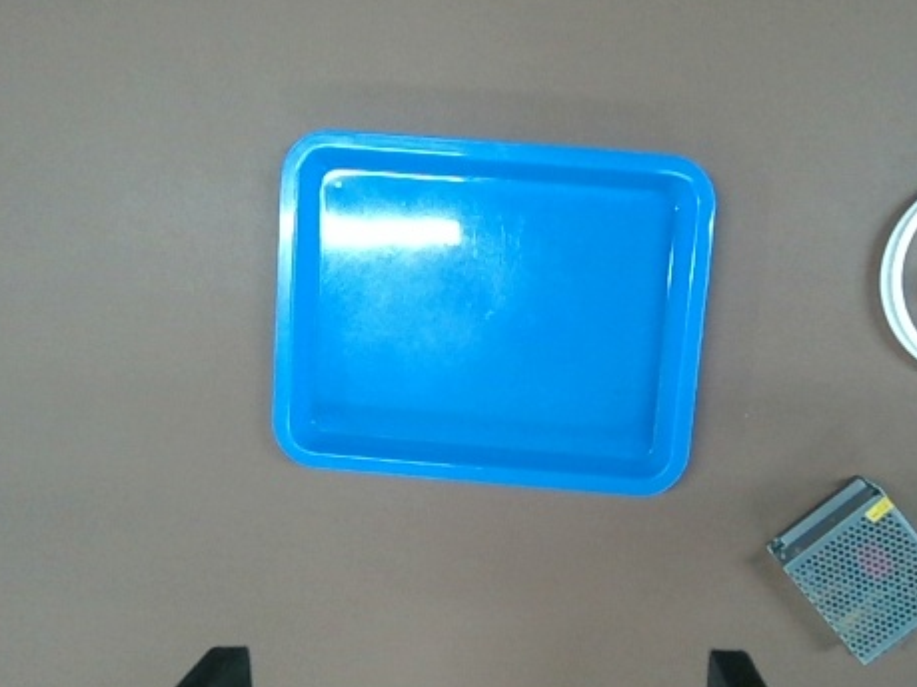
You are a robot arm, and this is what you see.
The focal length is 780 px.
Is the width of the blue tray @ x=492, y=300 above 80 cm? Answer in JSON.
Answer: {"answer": false}
